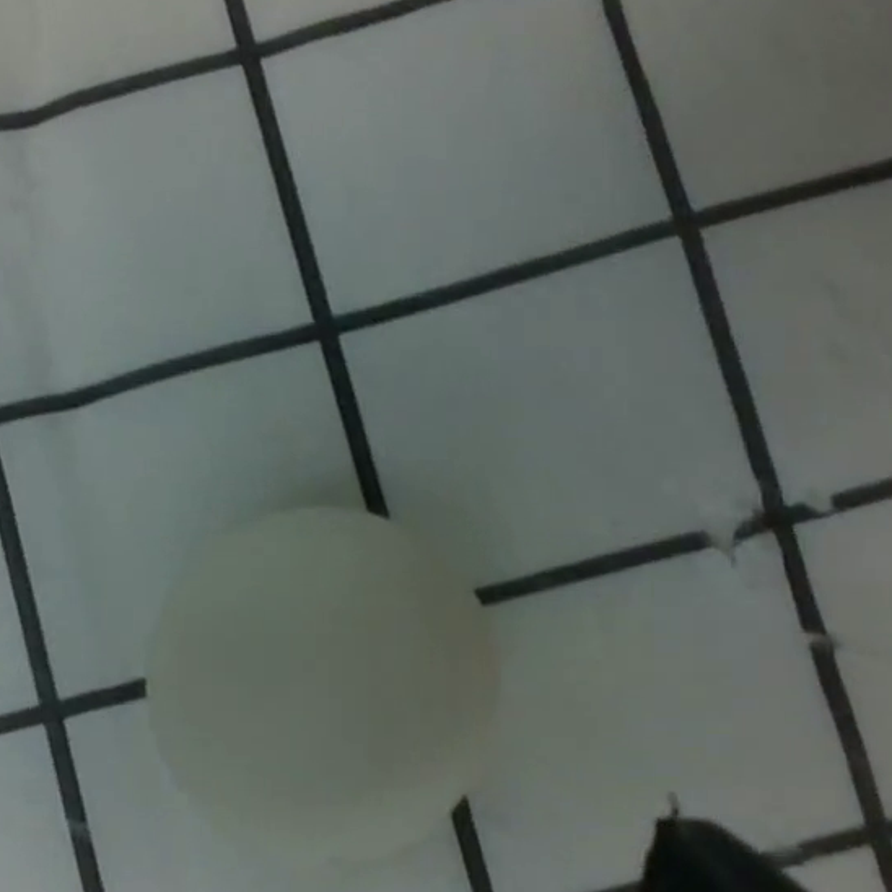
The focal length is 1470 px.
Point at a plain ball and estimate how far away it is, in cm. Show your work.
Position in the image: (321, 642)
Endpoints: (323, 508), (323, 863)
Span in the image = 863 - 508 = 355 px
True span ≈ 4.2 cm
Distance = focal length * true span / span in the image = 1470 * 4.2 / 355 = 17.4 cm
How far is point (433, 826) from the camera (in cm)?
17.9
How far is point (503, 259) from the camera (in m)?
0.19
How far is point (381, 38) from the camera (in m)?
0.20
